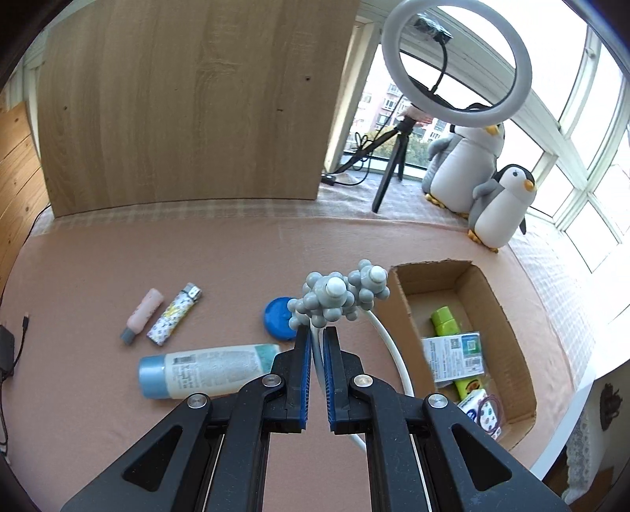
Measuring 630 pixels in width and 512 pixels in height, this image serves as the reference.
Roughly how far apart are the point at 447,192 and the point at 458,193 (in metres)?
0.03

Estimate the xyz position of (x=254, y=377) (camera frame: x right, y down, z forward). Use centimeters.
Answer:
(-5.6, 10.0, 20.3)

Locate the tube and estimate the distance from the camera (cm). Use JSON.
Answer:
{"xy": [204, 370], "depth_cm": 18.9}

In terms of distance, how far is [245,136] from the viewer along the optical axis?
315 millimetres

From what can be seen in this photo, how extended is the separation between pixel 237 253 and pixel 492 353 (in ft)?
1.29

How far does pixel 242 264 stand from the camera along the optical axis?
0.30m

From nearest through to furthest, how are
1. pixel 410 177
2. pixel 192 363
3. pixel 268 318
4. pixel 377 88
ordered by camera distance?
pixel 192 363 < pixel 268 318 < pixel 377 88 < pixel 410 177

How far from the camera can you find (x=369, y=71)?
338 millimetres

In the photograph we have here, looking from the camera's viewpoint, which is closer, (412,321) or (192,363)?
(192,363)

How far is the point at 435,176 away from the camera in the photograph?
506mm

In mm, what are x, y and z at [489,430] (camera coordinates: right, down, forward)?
(200, 187, 177)

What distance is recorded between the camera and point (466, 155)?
1.410 feet

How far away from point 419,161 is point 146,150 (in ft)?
2.09

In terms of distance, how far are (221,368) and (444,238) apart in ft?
1.49

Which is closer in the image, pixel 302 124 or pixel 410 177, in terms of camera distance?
pixel 302 124

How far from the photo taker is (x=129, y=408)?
0.16 metres

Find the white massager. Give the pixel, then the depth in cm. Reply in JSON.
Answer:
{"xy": [334, 299], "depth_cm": 9.1}

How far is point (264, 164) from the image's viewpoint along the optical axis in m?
0.35

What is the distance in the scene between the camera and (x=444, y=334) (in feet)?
0.89

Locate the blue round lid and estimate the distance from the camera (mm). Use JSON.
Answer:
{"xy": [279, 318], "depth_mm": 254}
